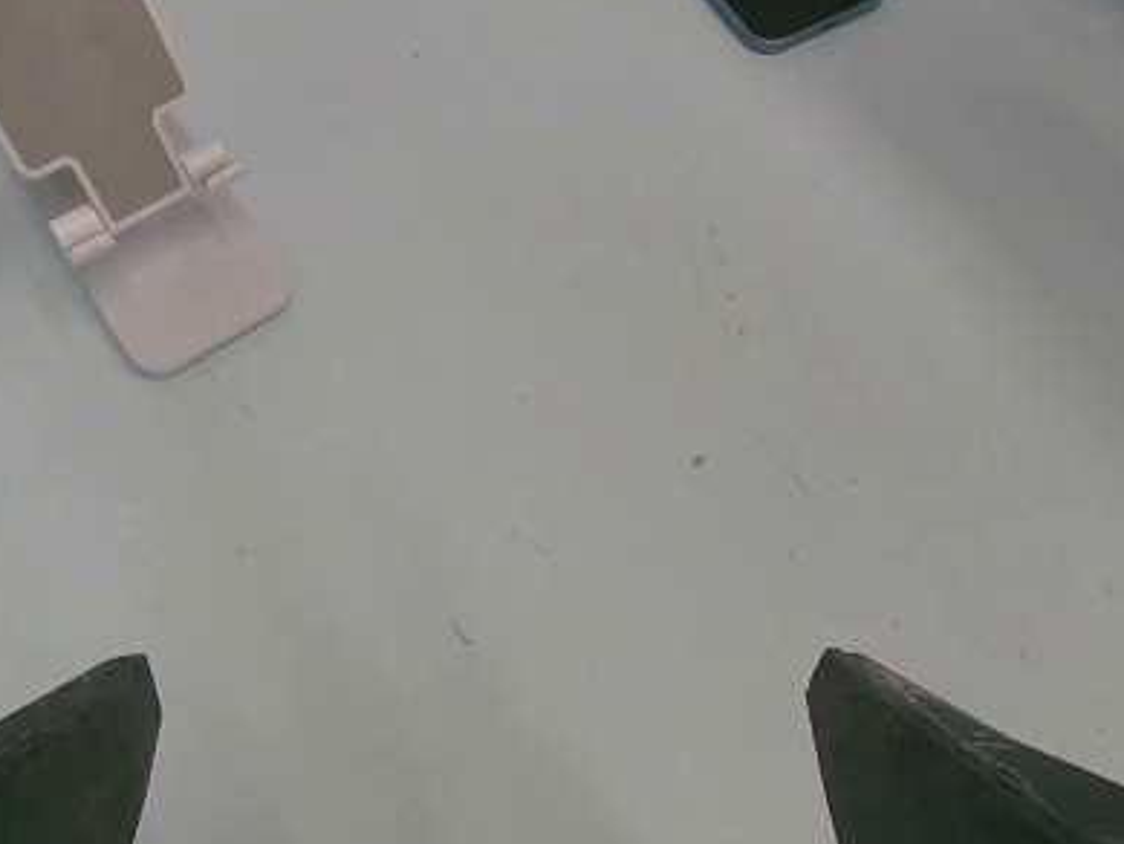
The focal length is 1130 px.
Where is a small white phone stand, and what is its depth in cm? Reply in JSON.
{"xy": [41, 13], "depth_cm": 35.0}
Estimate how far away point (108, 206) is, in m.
0.385
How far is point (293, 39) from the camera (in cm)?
47.9
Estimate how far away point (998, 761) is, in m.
0.101
